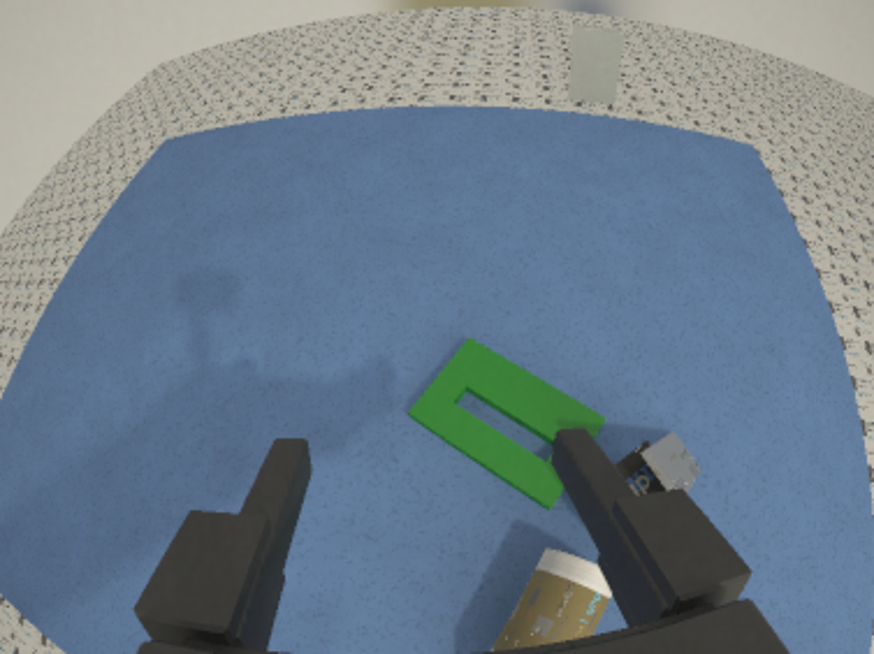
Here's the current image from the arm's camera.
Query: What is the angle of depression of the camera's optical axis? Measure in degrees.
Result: 56
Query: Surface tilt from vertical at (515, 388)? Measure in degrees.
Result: 90
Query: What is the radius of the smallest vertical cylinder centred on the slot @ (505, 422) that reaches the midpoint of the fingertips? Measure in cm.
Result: 8.2
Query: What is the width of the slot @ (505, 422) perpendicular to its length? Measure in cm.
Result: 1.8
